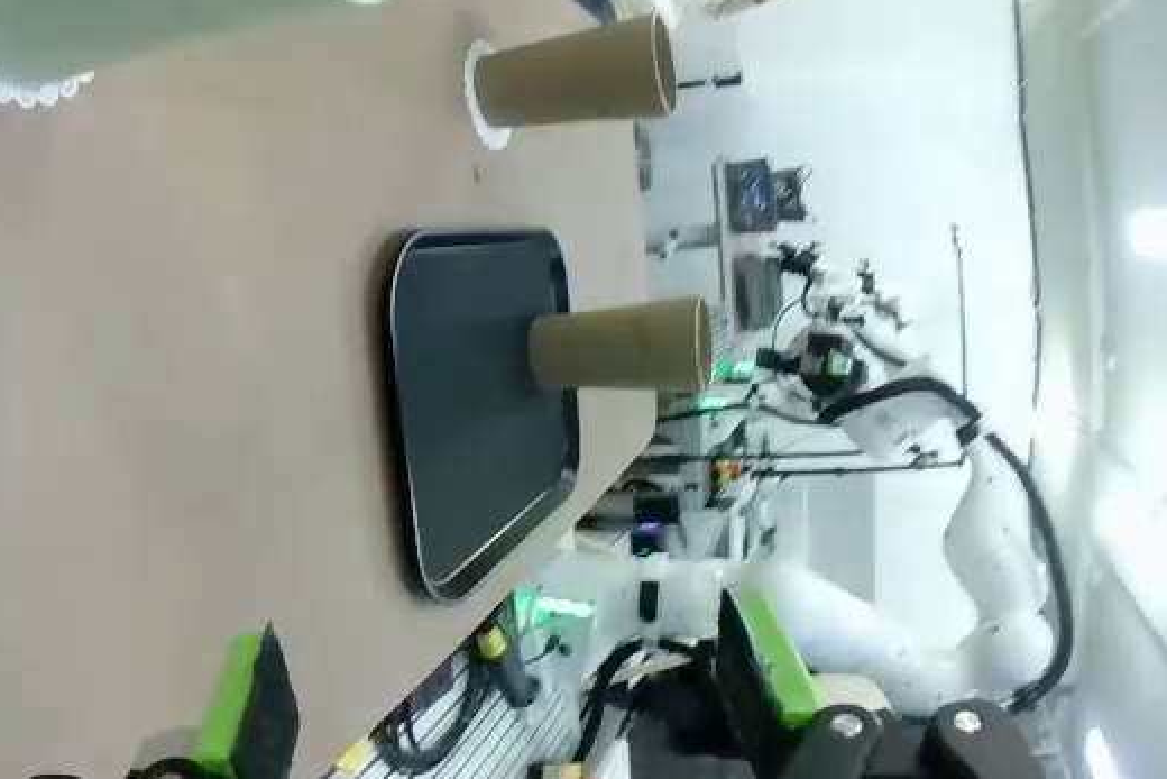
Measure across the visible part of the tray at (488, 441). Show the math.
Real size: about 26.3 cm
Edge pixels: (468, 232), (495, 563)
Apparent size = sqrt((495 - 468)^2 + (563 - 232)^2) = 332 px
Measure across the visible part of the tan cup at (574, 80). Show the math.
Real size: about 7.0 cm
Edge pixels: (569, 37), (579, 120)
Apparent size = sqrt((579 - 569)^2 + (120 - 37)^2) = 84 px
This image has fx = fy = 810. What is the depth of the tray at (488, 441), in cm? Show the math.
Distance = focal length * real size / apparent size = 810 * 26.3 / 332 = 64.2 cm
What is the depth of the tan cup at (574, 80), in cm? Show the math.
Distance = focal length * real size / apparent size = 810 * 7.0 / 84 = 67.5 cm
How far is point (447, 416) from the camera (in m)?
0.59
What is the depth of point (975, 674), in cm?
84.0
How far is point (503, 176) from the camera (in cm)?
71.5
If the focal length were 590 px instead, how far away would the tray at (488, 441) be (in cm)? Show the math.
Distance = focal length * real size / apparent size = 590 * 26.3 / 332 = 46.7 cm
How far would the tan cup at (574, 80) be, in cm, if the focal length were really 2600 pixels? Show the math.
Distance = focal length * real size / apparent size = 2600 * 7.0 / 84 = 216.7 cm
